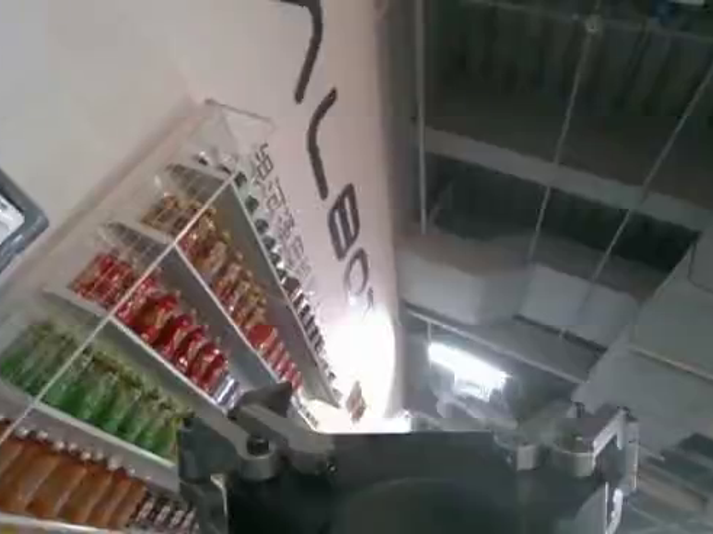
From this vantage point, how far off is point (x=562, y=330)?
approximately 535 centimetres

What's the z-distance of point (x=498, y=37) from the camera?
approximately 358 centimetres

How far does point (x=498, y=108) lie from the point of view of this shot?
approximately 381 centimetres

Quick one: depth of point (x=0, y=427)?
approximately 145 centimetres

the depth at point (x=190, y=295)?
approximately 200 centimetres

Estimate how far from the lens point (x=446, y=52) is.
approximately 390 centimetres

